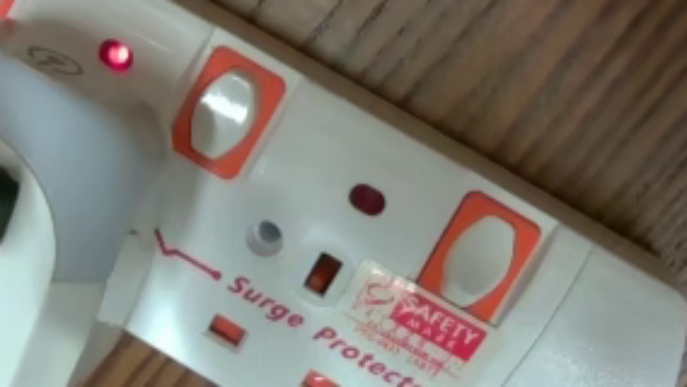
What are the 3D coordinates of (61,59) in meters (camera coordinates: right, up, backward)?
(-0.048, 0.023, -0.131)

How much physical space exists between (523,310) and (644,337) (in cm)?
2.2

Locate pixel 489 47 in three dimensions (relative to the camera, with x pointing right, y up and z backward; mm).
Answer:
(28, 28, -159)

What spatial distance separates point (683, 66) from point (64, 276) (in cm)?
11.9

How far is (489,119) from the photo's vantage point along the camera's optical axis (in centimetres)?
16.3

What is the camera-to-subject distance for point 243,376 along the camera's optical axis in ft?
0.523

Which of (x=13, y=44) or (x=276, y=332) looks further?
(x=276, y=332)

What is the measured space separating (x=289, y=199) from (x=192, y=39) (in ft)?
0.114

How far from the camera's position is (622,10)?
0.504 feet

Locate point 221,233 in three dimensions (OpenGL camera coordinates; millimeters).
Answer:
(-24, -8, -151)

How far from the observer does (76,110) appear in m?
0.120

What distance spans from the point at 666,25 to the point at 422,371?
0.259ft

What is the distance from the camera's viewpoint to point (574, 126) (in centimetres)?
16.1

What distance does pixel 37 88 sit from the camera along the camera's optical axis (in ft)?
0.388

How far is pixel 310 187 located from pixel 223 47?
0.031 meters

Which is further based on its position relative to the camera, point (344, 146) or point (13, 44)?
point (344, 146)

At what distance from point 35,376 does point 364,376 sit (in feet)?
0.204

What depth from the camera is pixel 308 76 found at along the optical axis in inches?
5.87

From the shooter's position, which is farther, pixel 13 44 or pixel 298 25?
pixel 298 25

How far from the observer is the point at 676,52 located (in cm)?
15.4

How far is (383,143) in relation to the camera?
0.479ft
